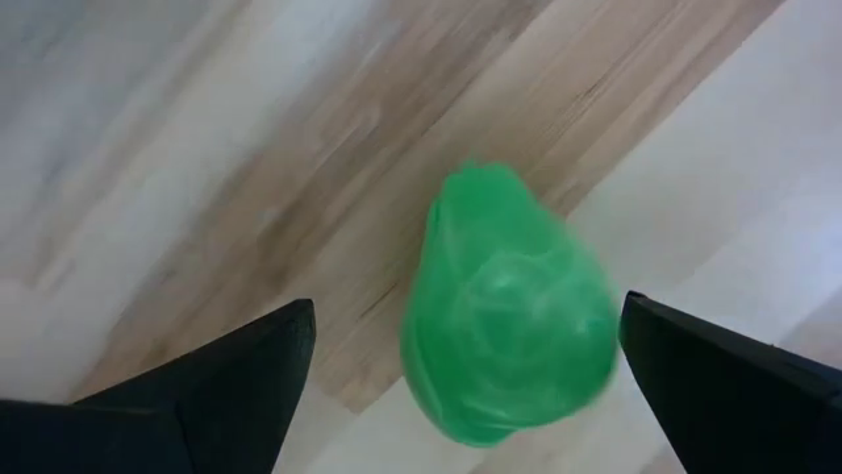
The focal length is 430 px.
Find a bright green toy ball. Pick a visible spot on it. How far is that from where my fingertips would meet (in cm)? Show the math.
Where the fingertips would meet: pixel (465, 316), depth ≈ 11.0 cm
Bright green toy ball: pixel (509, 336), depth ≈ 8.3 cm
Forward = object depth - fingertip depth = 8.3 - 11.0 = -2.7 cm
Right of the fingertips ≈ 0.6 cm
Down from the fingertips ≈ -0.1 cm
Distance = sqrt(forward^2 + right^2 + down^2) = sqrt((-2.7)^2 + 0.6^2 + (-0.1)^2) = 2.8 cm
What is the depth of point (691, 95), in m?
0.110
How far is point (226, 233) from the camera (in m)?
0.109
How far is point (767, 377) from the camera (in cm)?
6.4
